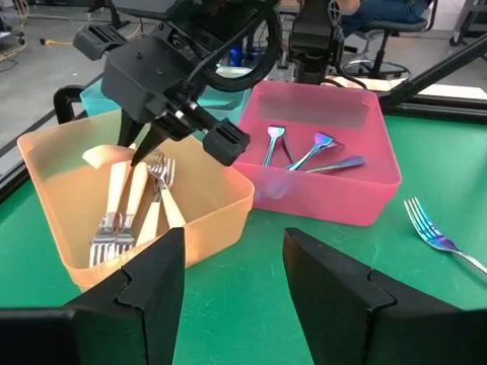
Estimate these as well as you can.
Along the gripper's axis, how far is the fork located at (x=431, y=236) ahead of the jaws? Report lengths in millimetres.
218 mm

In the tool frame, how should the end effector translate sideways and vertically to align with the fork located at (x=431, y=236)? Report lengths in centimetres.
right by 23.6 cm and down by 11.8 cm

